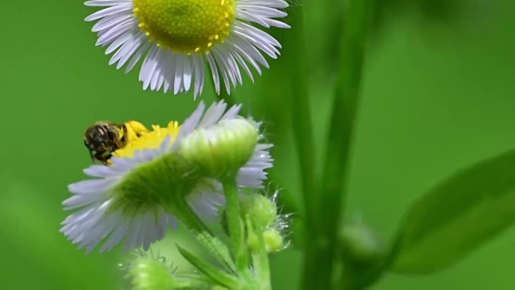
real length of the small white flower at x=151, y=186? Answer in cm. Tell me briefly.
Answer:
around 1.7 centimetres
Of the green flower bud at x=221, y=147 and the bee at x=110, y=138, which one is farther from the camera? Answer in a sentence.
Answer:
The bee is further away.
